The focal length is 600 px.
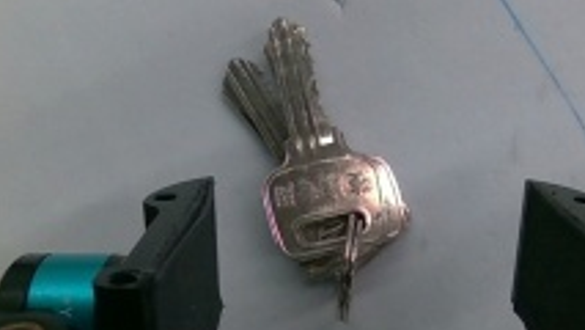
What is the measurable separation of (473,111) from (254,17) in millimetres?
54

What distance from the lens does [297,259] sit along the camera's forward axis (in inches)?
4.78

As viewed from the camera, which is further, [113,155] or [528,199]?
[113,155]

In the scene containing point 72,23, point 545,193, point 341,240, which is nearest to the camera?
point 545,193

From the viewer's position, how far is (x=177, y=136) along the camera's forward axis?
0.438ft

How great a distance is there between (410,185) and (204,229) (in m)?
0.054

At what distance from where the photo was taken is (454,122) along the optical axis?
0.429ft

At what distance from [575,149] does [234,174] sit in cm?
7.5

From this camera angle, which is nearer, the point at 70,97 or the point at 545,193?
the point at 545,193

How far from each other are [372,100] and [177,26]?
0.156 feet

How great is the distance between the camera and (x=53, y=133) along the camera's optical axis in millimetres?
135

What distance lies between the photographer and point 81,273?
0.081 meters

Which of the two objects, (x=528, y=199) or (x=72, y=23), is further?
(x=72, y=23)

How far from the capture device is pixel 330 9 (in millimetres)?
138

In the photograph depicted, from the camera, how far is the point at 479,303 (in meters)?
0.122

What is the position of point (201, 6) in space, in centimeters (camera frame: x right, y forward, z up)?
(-2.1, 14.0, 3.6)

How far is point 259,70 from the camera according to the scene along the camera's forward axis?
5.31 inches

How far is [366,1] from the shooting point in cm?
13.8

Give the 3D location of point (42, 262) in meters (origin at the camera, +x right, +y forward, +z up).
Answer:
(-0.035, 0.084, -0.014)

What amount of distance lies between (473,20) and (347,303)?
6.9 centimetres

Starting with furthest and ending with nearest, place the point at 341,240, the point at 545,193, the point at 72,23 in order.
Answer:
the point at 72,23, the point at 341,240, the point at 545,193

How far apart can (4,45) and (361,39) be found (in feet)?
0.268

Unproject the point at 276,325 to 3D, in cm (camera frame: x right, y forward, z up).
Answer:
(-0.3, 12.4, -3.4)
